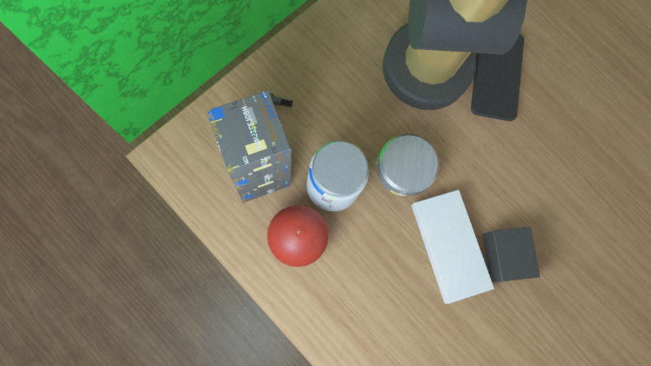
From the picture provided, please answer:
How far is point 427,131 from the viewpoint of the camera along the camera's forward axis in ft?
2.534

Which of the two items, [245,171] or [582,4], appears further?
[582,4]

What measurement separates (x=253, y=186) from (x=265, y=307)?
0.556 feet

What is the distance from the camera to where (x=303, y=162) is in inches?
29.50

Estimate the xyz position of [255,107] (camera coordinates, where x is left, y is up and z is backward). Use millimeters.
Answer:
(75, 80, -558)

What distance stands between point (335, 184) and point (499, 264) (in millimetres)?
253

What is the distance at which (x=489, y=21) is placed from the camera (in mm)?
582

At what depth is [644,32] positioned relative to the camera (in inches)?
32.81

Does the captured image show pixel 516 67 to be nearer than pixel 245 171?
No

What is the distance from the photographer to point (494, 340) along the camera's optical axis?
2.349 ft

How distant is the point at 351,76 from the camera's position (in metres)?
0.782

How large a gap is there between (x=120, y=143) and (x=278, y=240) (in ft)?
3.516

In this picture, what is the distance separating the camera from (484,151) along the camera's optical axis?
2.534 feet

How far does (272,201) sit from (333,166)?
13.7 cm

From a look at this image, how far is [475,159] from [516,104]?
10.6 centimetres

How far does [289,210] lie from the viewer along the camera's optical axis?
2.204 feet

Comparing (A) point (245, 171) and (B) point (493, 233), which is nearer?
(A) point (245, 171)

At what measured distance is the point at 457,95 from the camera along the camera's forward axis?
2.467 feet

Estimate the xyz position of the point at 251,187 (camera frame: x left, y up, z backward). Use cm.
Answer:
(9.3, -0.6, -65.8)

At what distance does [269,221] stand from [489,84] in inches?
15.21

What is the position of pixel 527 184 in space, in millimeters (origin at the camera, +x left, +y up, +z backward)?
(-296, -3, -766)

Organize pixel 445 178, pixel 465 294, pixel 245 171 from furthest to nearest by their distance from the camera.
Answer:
pixel 445 178 → pixel 465 294 → pixel 245 171

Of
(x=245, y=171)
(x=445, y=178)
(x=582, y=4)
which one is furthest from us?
(x=582, y=4)
